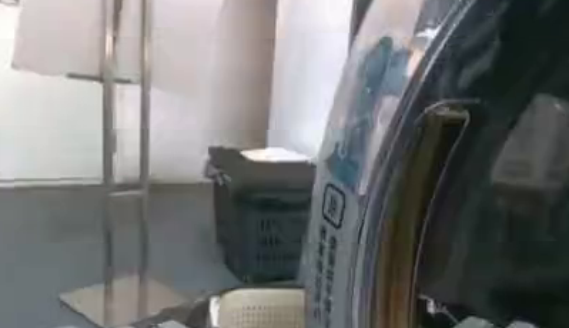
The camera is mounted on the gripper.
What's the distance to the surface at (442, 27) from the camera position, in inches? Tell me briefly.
From the viewpoint of this photo, the surface at (442, 27) is 7.4 inches away.

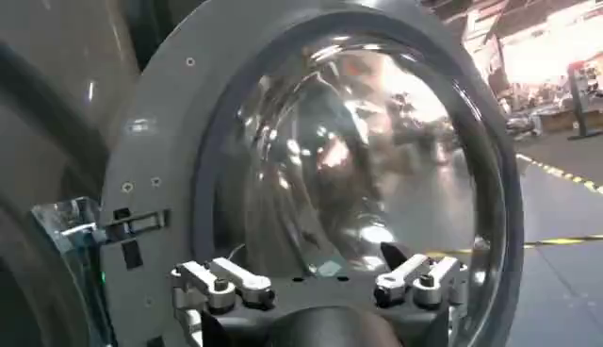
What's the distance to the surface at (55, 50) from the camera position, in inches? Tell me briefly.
From the viewpoint of this photo, the surface at (55, 50) is 9.2 inches away.

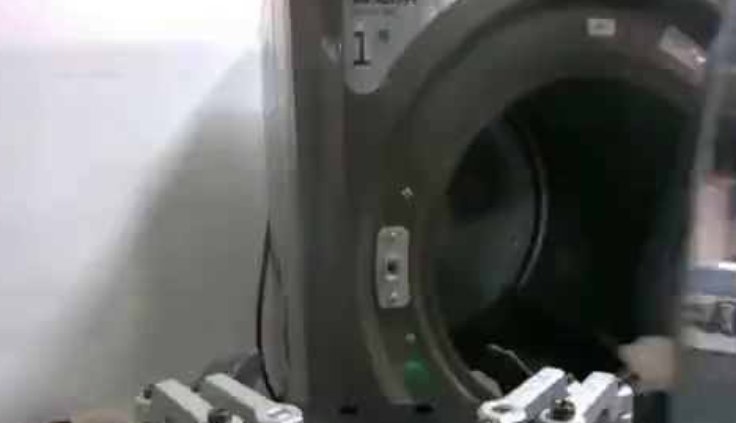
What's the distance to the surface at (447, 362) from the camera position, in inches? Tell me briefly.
From the viewpoint of this photo, the surface at (447, 362) is 20.9 inches away.

